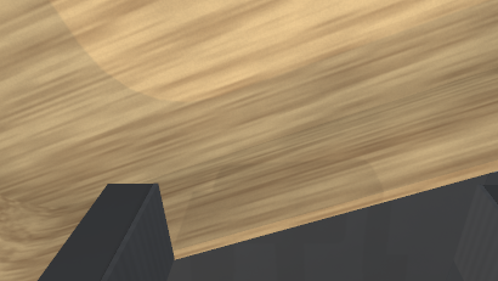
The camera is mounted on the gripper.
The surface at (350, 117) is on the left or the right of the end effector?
right
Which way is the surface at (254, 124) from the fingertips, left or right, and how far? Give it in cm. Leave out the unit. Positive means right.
-2.2
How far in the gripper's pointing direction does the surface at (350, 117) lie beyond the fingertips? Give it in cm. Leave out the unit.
8.0
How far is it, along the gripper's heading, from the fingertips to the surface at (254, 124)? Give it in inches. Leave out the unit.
3.2
